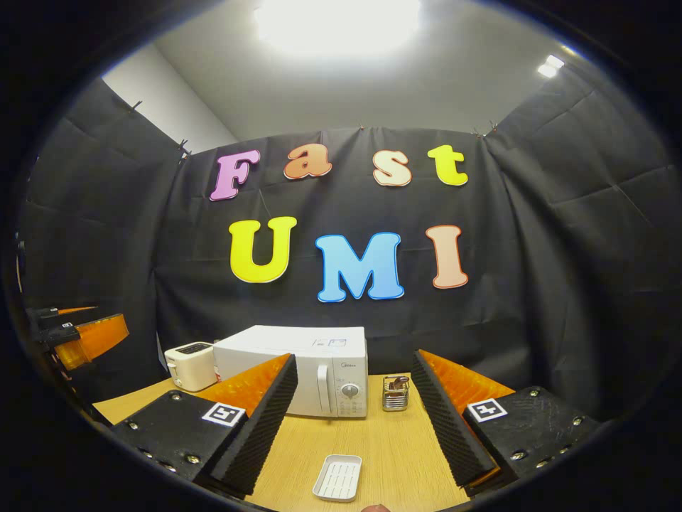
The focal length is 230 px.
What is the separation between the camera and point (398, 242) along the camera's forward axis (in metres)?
0.908

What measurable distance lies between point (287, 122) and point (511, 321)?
2814 mm

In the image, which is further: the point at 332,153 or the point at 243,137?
the point at 243,137

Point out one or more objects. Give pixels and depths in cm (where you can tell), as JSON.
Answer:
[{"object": "white microwave", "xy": [300, 370]}, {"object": "toaster", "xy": [190, 364], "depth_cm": 54.0}, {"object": "white tray", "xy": [337, 477]}, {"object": "small rack", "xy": [395, 393], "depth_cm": 49.5}, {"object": "light wooden counter", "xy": [393, 455]}]

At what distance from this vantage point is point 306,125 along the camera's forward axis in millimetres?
2208

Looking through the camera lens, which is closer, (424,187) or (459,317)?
(459,317)

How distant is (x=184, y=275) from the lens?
933 mm

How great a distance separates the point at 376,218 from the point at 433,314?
508 millimetres

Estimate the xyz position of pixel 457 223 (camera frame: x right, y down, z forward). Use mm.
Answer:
(509, -164, 901)

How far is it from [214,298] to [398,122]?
2.538m

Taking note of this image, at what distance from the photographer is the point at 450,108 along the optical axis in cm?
168.6

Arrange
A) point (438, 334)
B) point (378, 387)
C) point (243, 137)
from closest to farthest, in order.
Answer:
point (378, 387)
point (438, 334)
point (243, 137)

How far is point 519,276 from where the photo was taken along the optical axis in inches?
30.46

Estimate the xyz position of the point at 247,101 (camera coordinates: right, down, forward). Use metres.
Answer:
(-1.010, -1.846, 1.719)

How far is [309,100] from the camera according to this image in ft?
5.943

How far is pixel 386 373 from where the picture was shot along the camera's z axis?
0.787m

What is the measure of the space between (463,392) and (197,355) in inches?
31.36

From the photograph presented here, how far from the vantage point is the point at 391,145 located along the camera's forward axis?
101.6 centimetres
